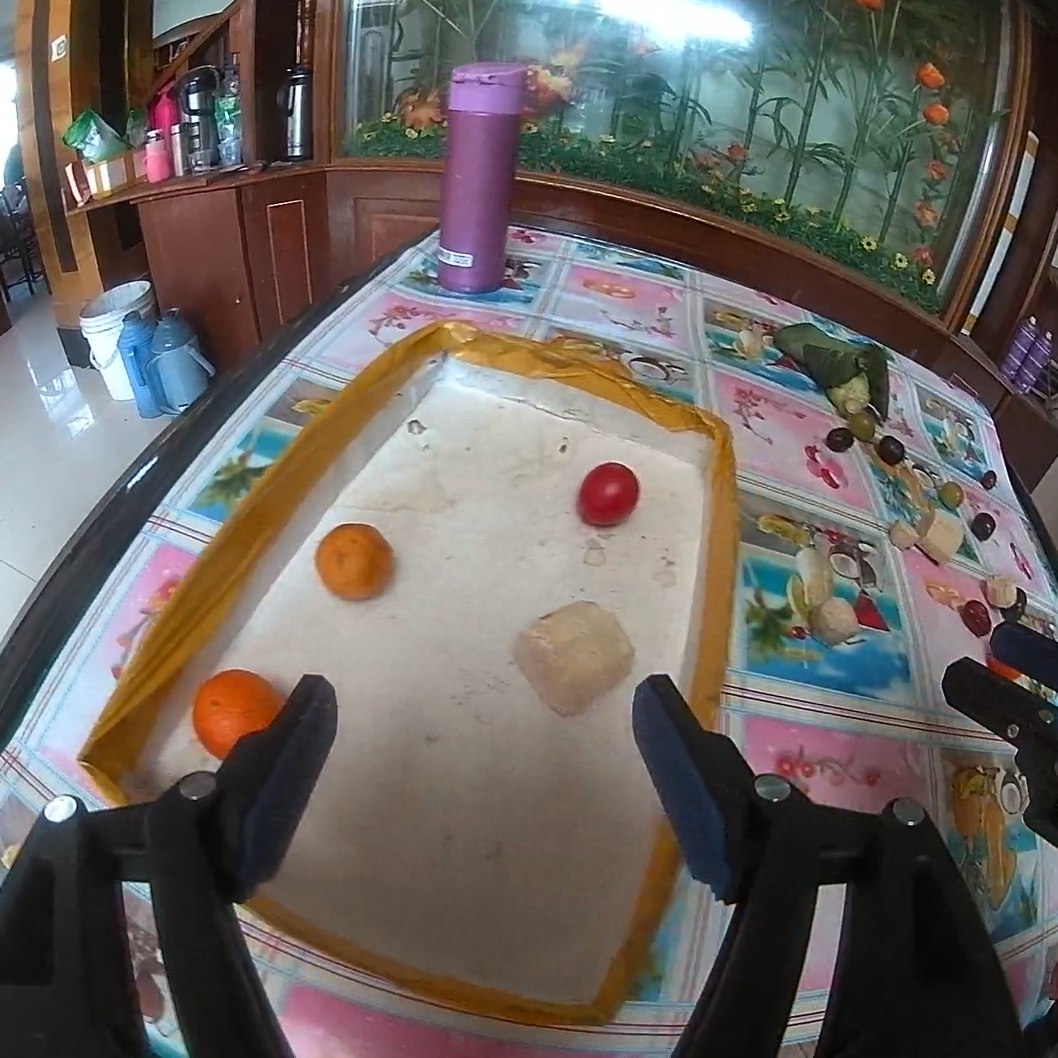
[request] How wide should I open the fingers to get around the red fruit near x=608, y=494? Round it.
[reply] 3 centimetres
[request] Would the orange near x=353, y=562 go between two walls 1 centimetre apart?
[reply] no
[request] the depth at the pale chunk near x=576, y=652? Round it.
[reply] 17 centimetres
[request] Quick one: depth of the orange near x=353, y=562? Round it.
[reply] 20 centimetres
[request] From the camera's point of view, which is nearer: the purple flask near x=488, y=218 or the red fruit near x=608, y=494?
[reply] the red fruit
